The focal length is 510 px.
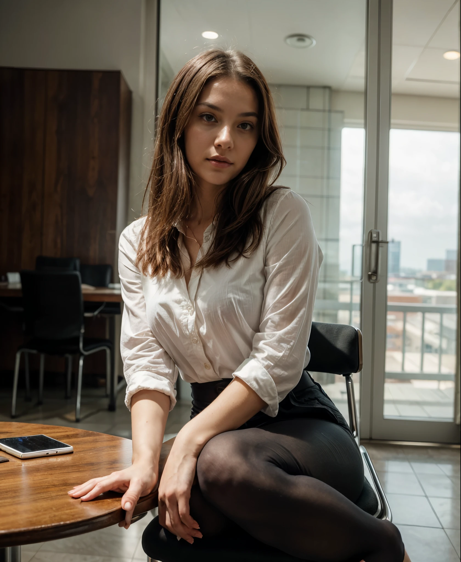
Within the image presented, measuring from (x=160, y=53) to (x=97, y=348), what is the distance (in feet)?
6.24

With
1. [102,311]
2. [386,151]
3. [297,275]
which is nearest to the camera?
[297,275]

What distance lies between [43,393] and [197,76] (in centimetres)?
341

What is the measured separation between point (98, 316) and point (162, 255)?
10.2ft

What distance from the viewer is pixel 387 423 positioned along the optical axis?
2.97m

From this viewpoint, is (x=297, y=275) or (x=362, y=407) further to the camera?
(x=362, y=407)

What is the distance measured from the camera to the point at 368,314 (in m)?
2.96

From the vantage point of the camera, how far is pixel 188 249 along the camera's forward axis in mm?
1185

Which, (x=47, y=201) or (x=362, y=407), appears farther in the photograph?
(x=47, y=201)

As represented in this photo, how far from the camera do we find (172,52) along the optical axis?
308 cm

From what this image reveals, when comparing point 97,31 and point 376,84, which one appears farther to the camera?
point 97,31

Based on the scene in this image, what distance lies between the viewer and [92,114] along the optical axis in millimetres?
4195

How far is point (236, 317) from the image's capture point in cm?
104

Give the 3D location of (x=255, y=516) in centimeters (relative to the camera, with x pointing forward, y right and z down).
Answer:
(77, 4, 36)

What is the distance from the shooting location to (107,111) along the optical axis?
13.6 ft

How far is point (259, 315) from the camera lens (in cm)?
108

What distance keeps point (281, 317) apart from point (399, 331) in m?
2.22

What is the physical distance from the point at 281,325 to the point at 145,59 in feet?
10.3

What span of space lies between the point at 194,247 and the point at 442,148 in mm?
2420

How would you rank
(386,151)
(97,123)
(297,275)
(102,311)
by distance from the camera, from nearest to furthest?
1. (297,275)
2. (386,151)
3. (102,311)
4. (97,123)

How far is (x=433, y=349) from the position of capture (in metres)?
3.08

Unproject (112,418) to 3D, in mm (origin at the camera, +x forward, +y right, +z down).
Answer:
(3197, -740, 864)

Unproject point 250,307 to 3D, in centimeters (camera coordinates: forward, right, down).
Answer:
(106, 4, 6)
